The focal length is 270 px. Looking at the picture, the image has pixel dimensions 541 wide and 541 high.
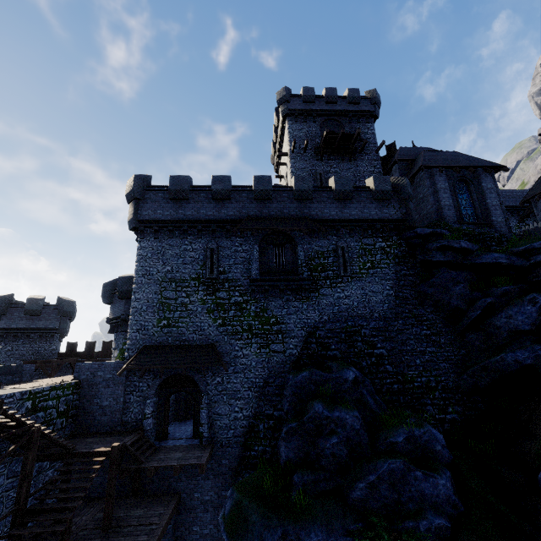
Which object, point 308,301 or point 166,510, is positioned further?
point 308,301

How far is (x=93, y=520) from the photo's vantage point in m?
12.6

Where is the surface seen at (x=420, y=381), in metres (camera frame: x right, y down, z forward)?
(9.15, 6.78, 16.50)

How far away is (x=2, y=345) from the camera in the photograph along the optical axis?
27.0m

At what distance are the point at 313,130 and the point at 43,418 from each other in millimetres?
31809

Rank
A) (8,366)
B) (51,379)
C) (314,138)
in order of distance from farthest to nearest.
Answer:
1. (314,138)
2. (51,379)
3. (8,366)

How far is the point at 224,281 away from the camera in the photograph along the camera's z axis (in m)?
18.4

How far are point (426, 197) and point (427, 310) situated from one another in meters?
9.42

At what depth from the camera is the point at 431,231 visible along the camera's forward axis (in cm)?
1884

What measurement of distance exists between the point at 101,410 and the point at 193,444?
5.77 m

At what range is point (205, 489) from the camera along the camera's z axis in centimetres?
1497

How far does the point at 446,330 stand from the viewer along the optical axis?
17719 mm

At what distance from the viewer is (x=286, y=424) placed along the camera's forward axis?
13680 mm

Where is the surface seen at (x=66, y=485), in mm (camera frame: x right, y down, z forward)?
(-8260, 8705, 10945)

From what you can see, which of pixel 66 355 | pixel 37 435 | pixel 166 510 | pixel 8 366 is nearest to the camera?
pixel 37 435

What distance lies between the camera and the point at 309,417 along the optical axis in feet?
43.2

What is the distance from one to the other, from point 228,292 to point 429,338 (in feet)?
44.5

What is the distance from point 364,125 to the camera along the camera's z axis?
3000 cm

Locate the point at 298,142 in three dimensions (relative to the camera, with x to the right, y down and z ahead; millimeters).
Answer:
(3018, -13648, 28828)

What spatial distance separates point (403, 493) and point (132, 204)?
870 inches

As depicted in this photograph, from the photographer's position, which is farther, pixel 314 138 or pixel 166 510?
pixel 314 138

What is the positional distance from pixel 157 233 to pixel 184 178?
4.39 m

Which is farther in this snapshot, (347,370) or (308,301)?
(308,301)
